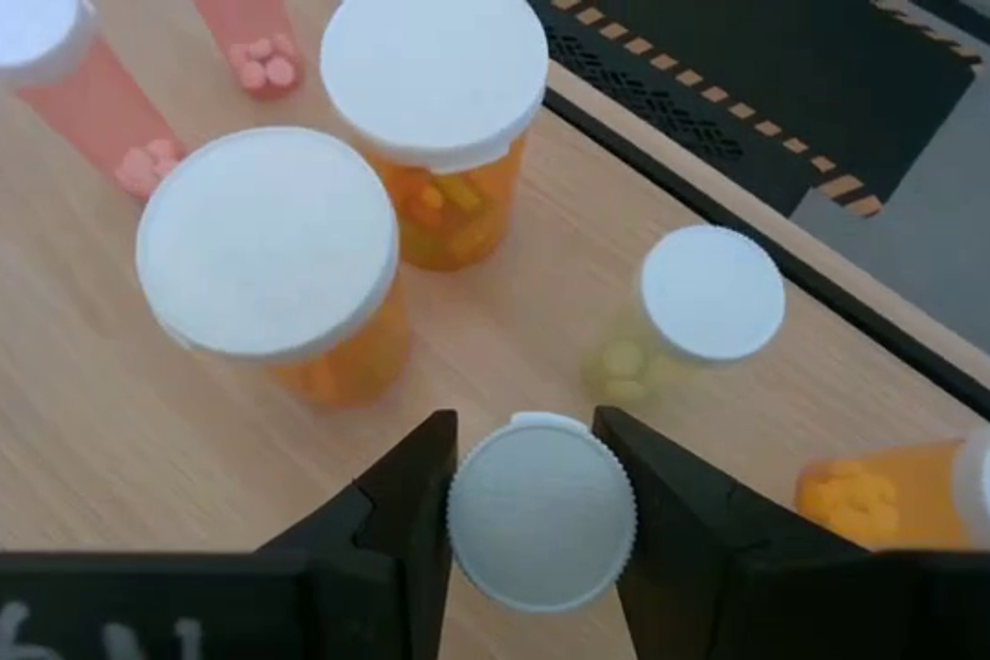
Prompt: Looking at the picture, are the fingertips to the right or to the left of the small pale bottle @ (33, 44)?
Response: right

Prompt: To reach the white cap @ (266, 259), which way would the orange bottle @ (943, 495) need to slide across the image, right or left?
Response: left

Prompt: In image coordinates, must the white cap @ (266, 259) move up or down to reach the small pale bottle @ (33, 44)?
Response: up

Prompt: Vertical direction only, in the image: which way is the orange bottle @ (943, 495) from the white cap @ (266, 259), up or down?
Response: down

